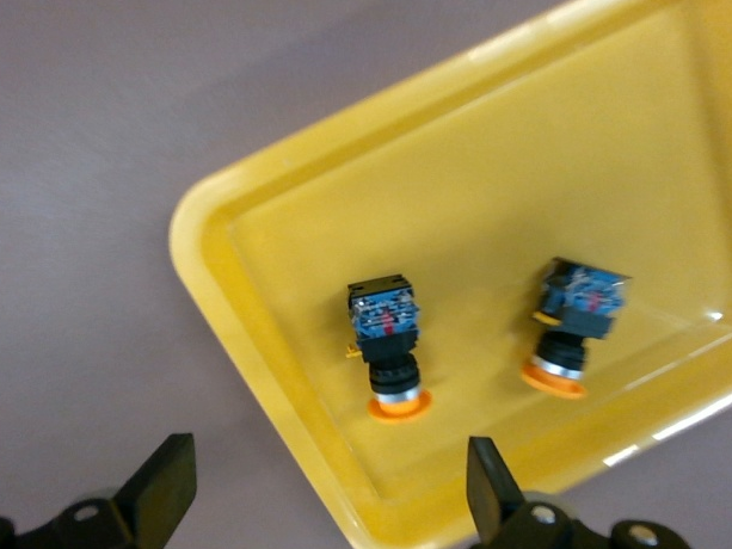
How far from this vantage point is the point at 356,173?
254 mm

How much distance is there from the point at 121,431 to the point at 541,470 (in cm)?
26.5

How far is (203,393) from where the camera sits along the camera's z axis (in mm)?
274

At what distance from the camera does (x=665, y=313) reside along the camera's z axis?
0.996 ft

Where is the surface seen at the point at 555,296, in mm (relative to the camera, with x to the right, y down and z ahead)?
(111, 13, 270)

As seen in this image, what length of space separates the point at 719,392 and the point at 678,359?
0.029 metres

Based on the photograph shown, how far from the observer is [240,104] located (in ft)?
0.778

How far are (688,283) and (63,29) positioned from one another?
0.384 metres

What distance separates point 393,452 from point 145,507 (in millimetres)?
209

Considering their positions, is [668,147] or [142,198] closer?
[142,198]

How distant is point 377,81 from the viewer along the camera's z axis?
24.3 centimetres

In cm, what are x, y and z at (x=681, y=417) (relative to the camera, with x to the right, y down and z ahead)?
(20.4, 9.2, 29.4)

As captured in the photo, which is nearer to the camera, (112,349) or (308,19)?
(308,19)

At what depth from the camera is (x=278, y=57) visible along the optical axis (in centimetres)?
23.4

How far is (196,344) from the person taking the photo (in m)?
0.266

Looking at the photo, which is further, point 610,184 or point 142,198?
point 610,184

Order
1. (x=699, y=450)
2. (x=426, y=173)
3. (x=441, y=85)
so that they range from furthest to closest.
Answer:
(x=699, y=450) > (x=426, y=173) > (x=441, y=85)

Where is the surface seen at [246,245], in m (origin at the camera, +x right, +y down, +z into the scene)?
(-0.066, -0.016, 0.255)

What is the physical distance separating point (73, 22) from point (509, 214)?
9.61 inches

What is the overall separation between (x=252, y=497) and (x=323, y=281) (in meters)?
0.152

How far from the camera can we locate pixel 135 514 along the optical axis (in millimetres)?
112

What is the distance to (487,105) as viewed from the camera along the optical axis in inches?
9.99

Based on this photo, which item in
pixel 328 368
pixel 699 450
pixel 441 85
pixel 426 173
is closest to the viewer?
pixel 441 85
